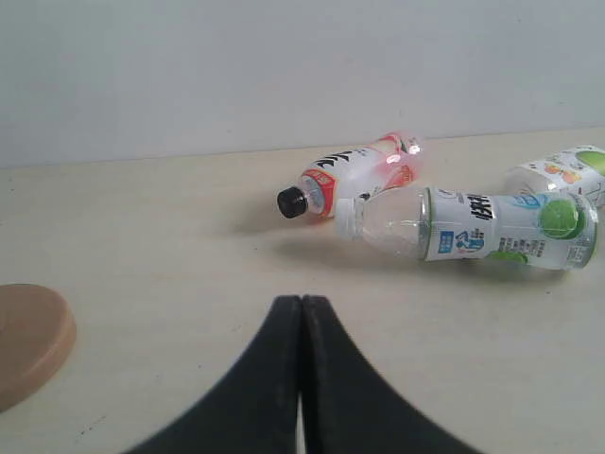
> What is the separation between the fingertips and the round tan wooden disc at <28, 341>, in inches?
12 inches, roughly.
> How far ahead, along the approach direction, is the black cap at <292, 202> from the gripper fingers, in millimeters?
Still 345 millimeters.
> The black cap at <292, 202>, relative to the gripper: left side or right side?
Left.
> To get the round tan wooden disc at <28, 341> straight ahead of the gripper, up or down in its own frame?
The gripper should go down.
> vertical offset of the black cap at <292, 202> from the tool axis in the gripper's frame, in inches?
Move the gripper 4 inches down.
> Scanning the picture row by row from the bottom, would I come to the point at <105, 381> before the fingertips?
Yes.
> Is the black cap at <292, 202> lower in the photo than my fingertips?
No.
